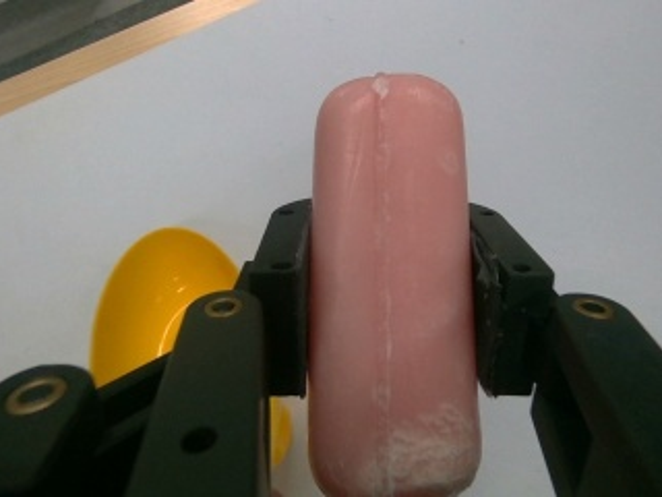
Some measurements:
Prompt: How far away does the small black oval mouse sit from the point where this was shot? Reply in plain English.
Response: I don't see a small black oval mouse.

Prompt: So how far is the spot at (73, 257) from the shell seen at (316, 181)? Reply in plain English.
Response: There isn't a shell in this view.

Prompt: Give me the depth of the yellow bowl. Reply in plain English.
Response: The camera sees the yellow bowl at a depth of 22 centimeters.

